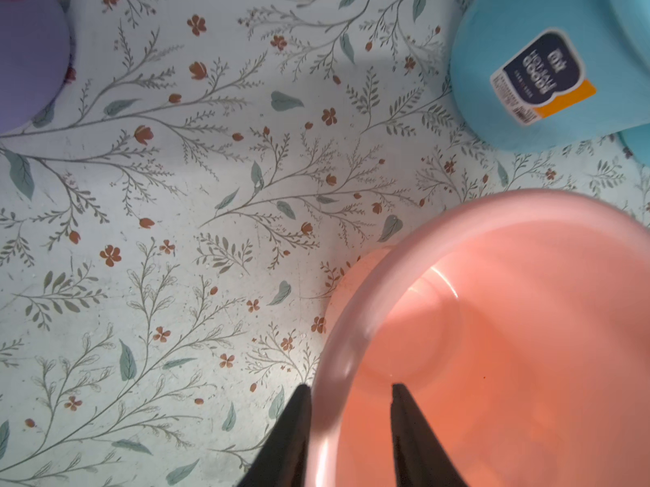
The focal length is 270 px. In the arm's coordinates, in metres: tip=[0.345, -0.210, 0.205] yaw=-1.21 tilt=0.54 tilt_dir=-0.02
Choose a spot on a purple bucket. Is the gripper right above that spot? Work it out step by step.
Purple bucket: pixel (30, 58)
Spot straight below the gripper: (346, 391)
Error right in the image ~ -0.204 m
Error up in the image ~ 0.179 m
Image right, in the arm's axes = (cos(yaw), sin(yaw)) = (cos(-1.21), sin(-1.21)) = (0.353, -0.936)
Image up, in the arm's axes = (-sin(yaw), cos(yaw)) = (0.936, 0.353)
Move = error right * image right + error up * image up = -0.204 * (0.353, -0.936) + 0.179 * (0.936, 0.353) = (0.096, 0.254) m
New position = tip + move = (0.345, -0.210) + (0.096, 0.254) = (0.441, 0.044) m
Length of the move = sqrt(0.096**2 + 0.254**2) = 0.272 m
Lined up (within 0.02 m)? 0.272 >= 0.02, so no
